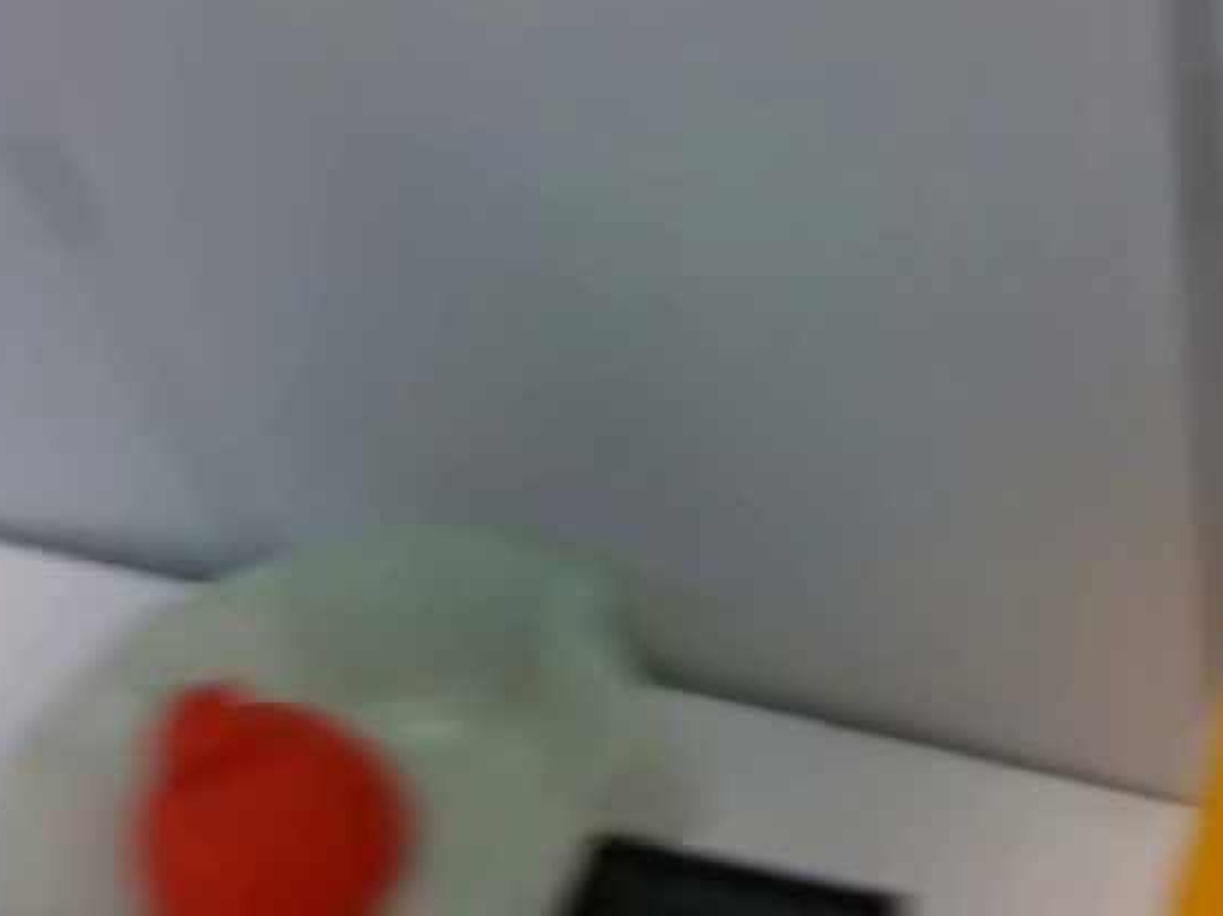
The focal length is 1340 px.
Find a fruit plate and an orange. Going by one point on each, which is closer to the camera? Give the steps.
Fruit plate: at (463, 619), depth ≈ 48.1 cm
Orange: at (259, 808), depth ≈ 40.2 cm
Depths: 40.2 < 48.1
Answer: orange
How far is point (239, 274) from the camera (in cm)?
46.7
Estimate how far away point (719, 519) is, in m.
0.43
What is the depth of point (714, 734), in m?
0.46
